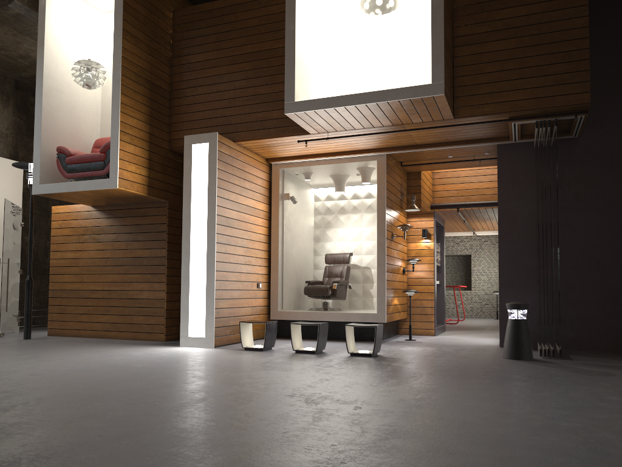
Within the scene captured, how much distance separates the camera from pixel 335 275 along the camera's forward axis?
10.0m

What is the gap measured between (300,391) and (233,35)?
6.11 meters

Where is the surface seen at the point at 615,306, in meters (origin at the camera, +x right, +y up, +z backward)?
(4.22, -0.64, -7.45)

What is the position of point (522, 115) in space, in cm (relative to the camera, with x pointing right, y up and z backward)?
(270, 184, -687)

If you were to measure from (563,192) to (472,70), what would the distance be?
7.54 ft

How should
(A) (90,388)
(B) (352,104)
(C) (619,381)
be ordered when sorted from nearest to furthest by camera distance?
(A) (90,388)
(C) (619,381)
(B) (352,104)

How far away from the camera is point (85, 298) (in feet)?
29.9

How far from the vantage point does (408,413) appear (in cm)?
358

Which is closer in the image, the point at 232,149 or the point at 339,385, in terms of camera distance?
the point at 339,385

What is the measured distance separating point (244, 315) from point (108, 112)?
13.8ft

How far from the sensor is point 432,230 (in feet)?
32.8

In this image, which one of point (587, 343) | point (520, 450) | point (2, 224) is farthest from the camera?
point (2, 224)

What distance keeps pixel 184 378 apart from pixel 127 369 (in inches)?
35.0

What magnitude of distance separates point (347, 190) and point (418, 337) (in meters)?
3.15

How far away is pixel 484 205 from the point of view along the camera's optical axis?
10724 millimetres

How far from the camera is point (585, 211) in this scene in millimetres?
7648

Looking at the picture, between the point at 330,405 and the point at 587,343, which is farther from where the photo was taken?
the point at 587,343

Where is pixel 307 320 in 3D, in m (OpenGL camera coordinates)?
(-0.06, -0.99, -8.95)

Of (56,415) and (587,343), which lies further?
(587,343)

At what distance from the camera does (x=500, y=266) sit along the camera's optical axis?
8.02 m

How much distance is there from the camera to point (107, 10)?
30.3 feet

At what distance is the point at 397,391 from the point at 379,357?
2277mm

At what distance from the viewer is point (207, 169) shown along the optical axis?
7.77m
